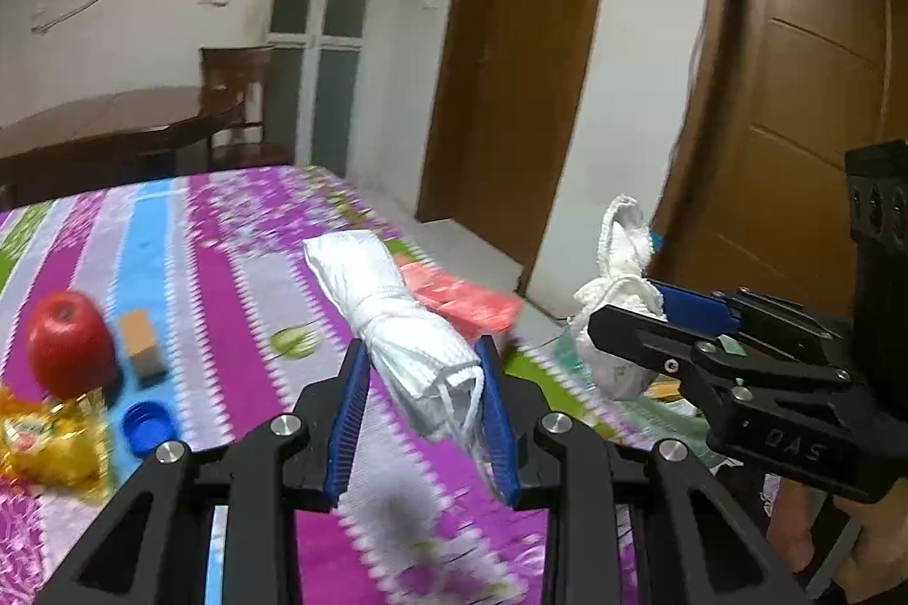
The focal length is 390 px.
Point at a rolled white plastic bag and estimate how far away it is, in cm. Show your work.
Position in the image: (399, 320)
Endpoints: (378, 371), (448, 322)
Apparent size = sqrt((448 - 378)^2 + (371 - 322)^2) = 85 px
Actual size: about 2.5 cm
Distance = focal length * actual size / apparent size = 390 * 2.5 / 85 = 11.5 cm
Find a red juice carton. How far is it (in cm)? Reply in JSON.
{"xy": [463, 306], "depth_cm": 30.9}
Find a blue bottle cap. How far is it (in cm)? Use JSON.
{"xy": [148, 425], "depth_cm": 18.9}
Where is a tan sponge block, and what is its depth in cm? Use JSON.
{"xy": [140, 350], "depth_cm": 21.2}
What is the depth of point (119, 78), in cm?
142.7
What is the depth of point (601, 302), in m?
0.148
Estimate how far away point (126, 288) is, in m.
0.305
